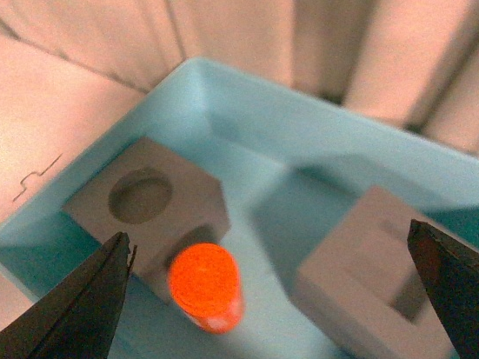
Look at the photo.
Input: Is the straight-line separation between the blue box seen at column 293, row 157 and the gripper's fingertips more than 0.34 meters?
Output: No.
Input: quick one: does the orange cylinder move right or left to get to the blue box seen at column 293, row 157?
Output: Right.
Input: The blue box seen at column 293, row 157 is the goal: which vertical direction on screen gets the orange cylinder there?
Output: Up.
Input: Does sliding the blue box seen at column 293, row 157 across to the orange cylinder bring it closer to the camera or take it farther from the camera?
Output: Closer.
